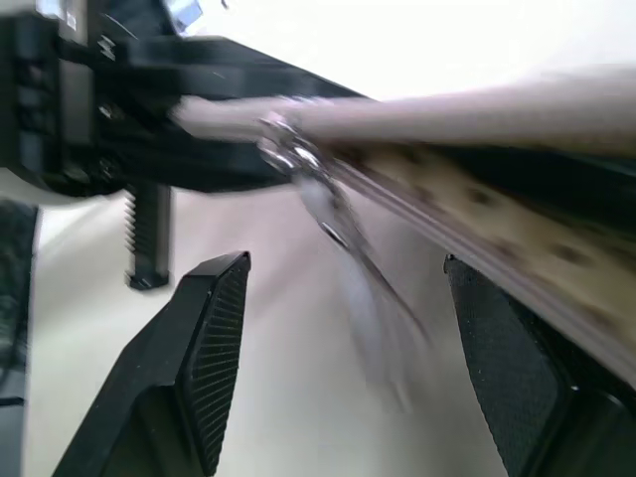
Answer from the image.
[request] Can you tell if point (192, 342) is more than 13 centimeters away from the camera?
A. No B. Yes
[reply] A
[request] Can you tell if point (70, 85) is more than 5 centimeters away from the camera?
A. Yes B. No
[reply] A
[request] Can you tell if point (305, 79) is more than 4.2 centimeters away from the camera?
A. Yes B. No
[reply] A
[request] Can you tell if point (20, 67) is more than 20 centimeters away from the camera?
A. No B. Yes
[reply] A
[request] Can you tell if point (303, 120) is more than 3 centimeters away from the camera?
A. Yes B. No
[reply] A
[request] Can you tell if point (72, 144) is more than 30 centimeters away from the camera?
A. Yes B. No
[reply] B
